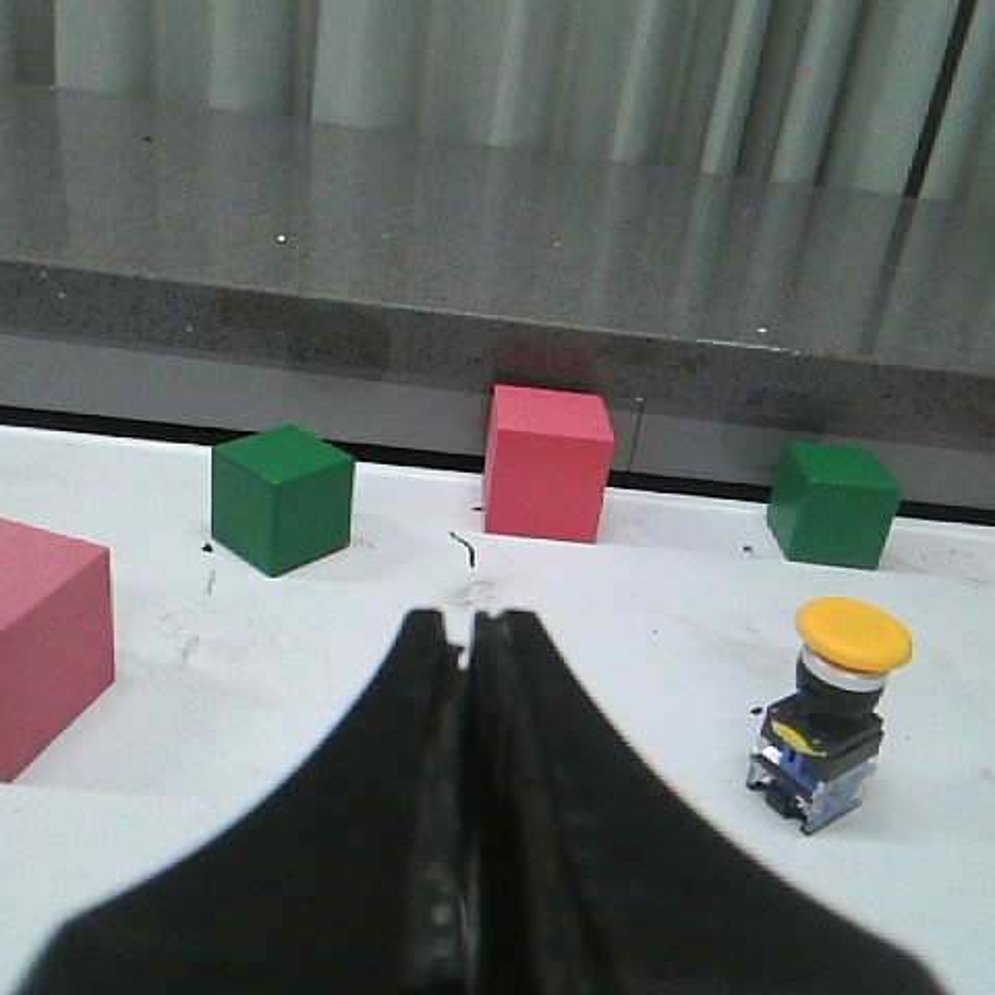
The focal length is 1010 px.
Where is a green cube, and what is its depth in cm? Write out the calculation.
Position in the image: (280, 477)
Edge pixels: (282, 428), (282, 573)
Apparent size = 573 - 428 = 145 px
Real size ~ 7.0 cm
Distance from the camera = focal length * real size / apparent size = 1010 * 7.0 / 145 = 48.8 cm
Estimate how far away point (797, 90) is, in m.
1.123
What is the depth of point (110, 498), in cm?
51.1
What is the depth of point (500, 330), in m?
0.551
